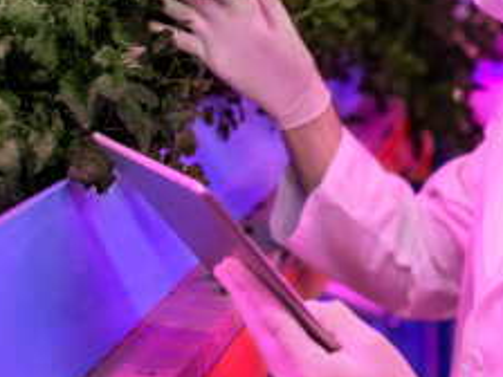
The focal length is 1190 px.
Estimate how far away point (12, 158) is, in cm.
80.9
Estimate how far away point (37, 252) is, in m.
0.819
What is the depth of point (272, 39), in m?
1.112
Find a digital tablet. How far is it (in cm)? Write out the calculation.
Position in the image: (207, 227)
Edge pixels: (95, 133), (340, 344)
Apparent size = √((340 - 95)² + (344 - 133)²) = 323 px
True size ≈ 22.5 cm
Distance from the camera = focal length × true size / apparent size = 1190 × 22.5 / 323 = 82.9 cm
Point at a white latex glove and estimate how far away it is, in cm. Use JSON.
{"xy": [248, 46], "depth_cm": 110.1}
